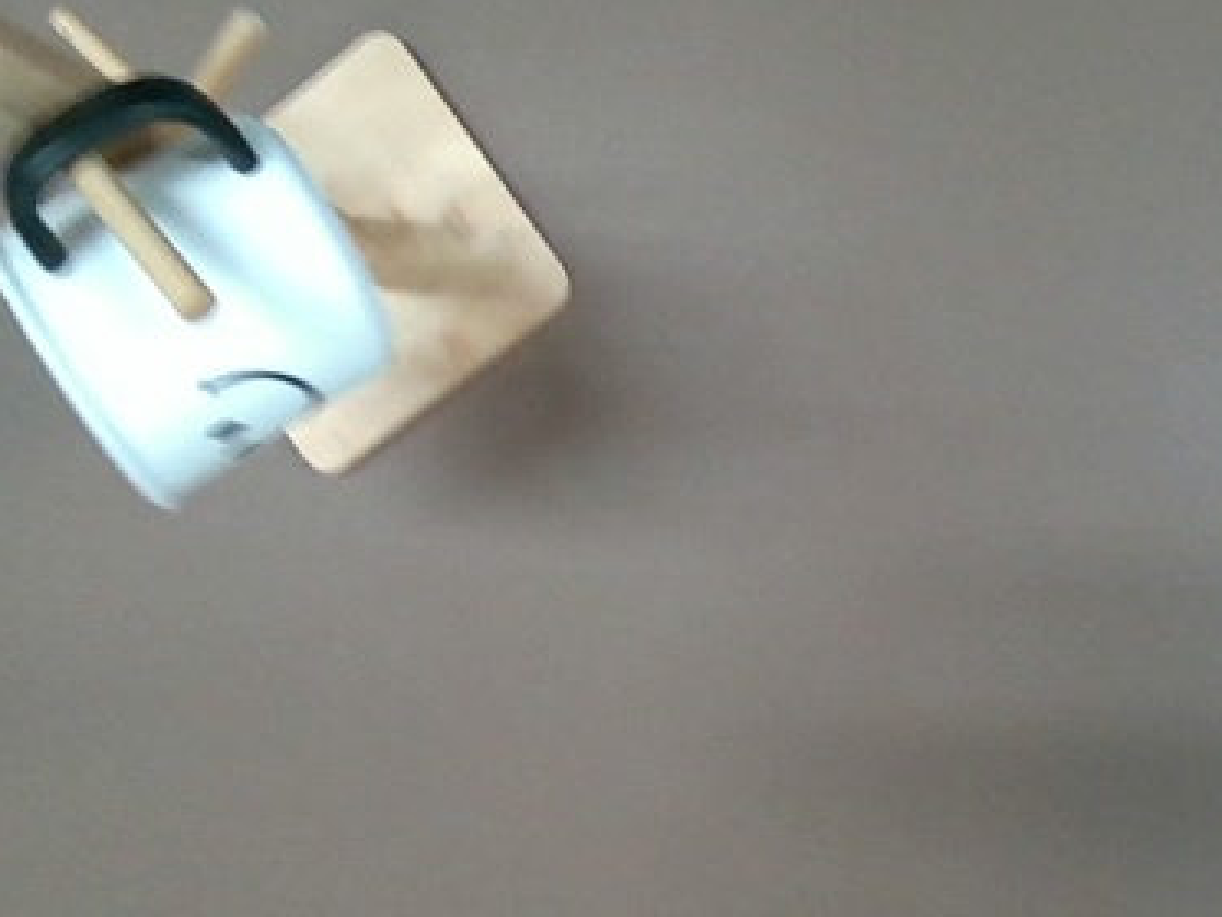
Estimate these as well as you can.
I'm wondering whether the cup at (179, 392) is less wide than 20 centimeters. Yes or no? Yes.
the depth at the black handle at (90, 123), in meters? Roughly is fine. Approximately 0.32 meters.
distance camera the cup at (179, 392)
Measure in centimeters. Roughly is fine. Approximately 35 centimeters.
